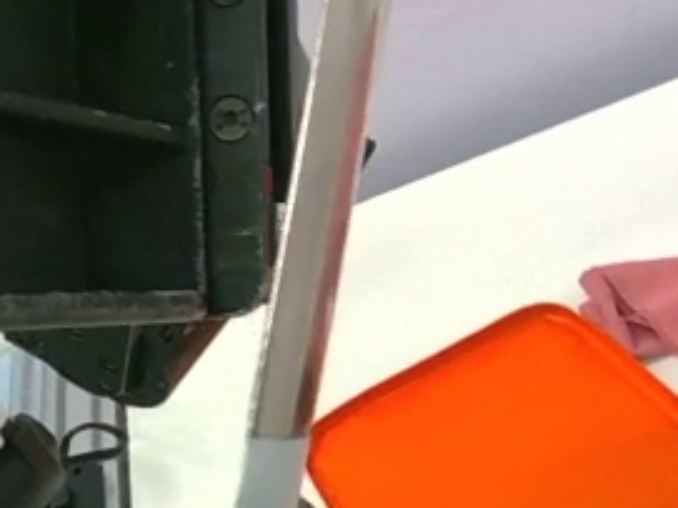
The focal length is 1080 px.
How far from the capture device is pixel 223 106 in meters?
0.148

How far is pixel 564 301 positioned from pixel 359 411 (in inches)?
5.64

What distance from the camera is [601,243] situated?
2.454ft

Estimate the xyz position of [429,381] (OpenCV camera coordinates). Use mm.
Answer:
(53, 79, 691)

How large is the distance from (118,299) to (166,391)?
16.9 cm

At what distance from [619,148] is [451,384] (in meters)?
0.231

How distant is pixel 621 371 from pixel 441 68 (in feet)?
0.977

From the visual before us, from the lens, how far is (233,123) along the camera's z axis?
5.85 inches

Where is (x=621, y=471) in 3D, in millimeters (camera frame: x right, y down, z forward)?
(144, 115, 603)

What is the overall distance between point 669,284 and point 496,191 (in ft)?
0.562

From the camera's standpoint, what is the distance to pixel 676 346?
654mm

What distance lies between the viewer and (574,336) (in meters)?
0.686

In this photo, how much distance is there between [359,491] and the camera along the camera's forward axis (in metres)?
0.641

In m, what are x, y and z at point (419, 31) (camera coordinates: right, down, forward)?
(0.052, -0.158, 0.834)

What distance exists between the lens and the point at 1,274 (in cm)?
11.4

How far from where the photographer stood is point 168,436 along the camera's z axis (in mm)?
733

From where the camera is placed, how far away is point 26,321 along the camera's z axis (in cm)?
11.0
